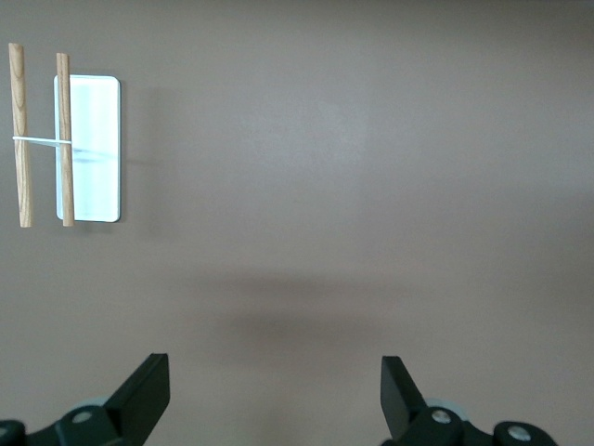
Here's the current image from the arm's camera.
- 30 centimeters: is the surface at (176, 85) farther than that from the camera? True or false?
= True
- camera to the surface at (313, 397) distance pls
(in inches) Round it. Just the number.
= 25
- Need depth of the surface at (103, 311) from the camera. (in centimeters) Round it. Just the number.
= 63
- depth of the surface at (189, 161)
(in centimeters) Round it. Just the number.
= 60
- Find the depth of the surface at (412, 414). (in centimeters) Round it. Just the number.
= 11
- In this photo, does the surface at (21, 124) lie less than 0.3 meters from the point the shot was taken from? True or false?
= False
